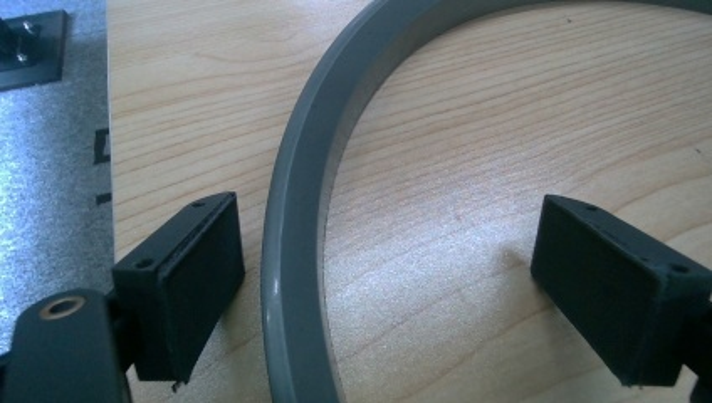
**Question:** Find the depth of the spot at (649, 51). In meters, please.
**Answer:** 0.14

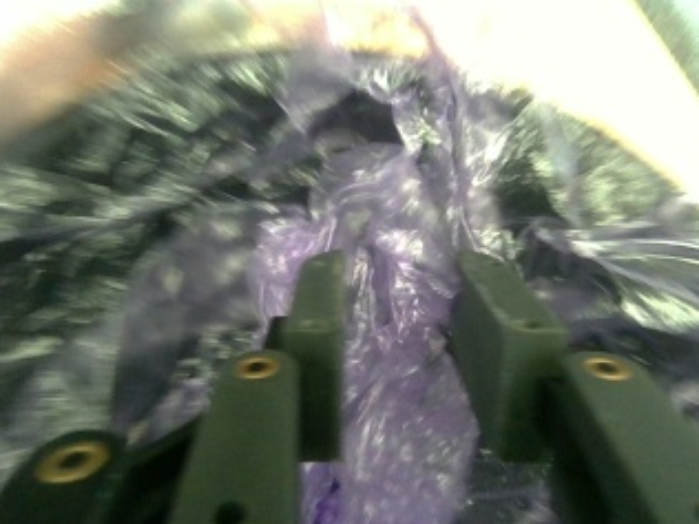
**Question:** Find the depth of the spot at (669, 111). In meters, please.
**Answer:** 0.43

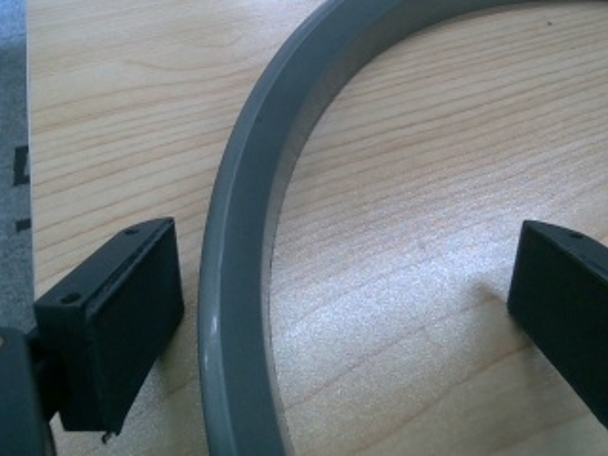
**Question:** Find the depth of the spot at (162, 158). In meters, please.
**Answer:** 0.12

